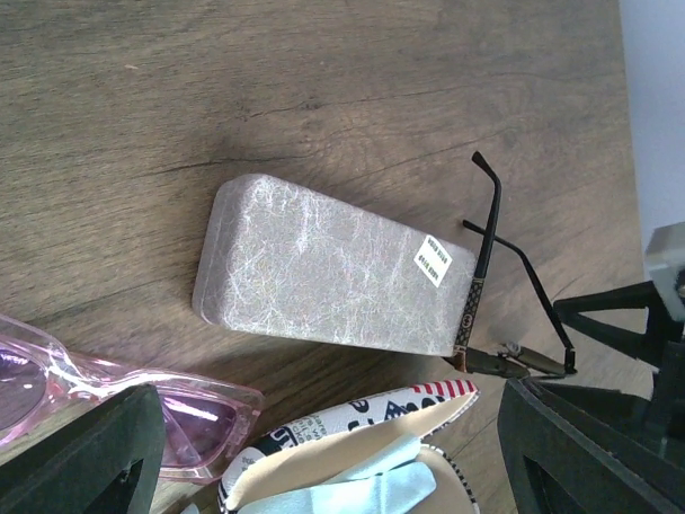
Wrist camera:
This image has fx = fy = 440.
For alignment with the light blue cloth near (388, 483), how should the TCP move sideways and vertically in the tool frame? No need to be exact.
Right: 3 centimetres and down: 16 centimetres
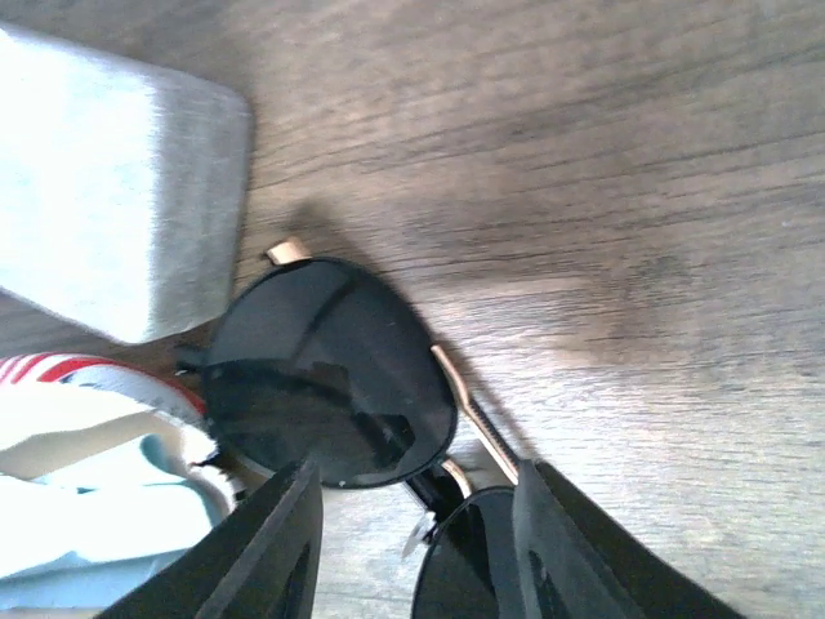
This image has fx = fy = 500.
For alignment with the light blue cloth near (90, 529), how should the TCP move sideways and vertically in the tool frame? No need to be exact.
Left: 11 centimetres and down: 7 centimetres
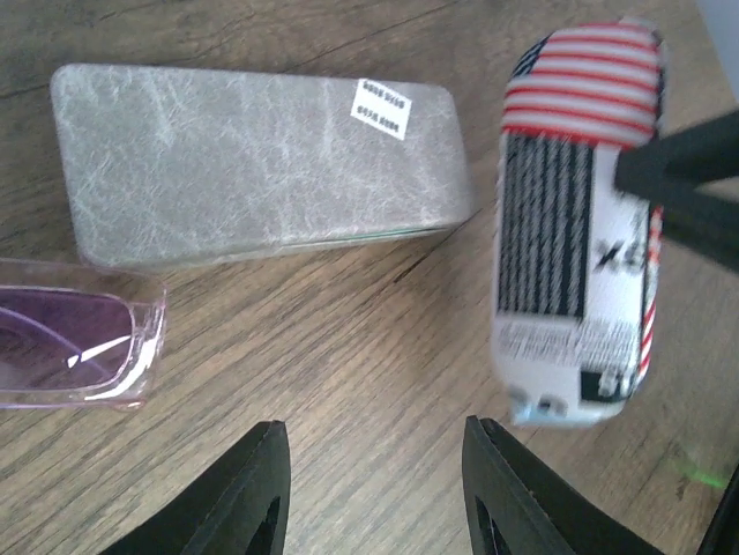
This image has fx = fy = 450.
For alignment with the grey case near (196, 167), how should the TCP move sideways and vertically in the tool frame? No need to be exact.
Left: 6 centimetres and up: 4 centimetres
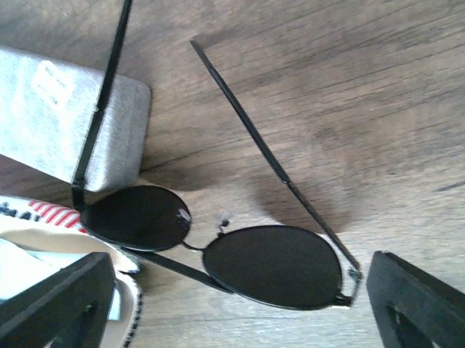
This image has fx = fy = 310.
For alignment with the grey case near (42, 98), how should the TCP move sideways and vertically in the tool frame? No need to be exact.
Left: 11 centimetres and up: 3 centimetres
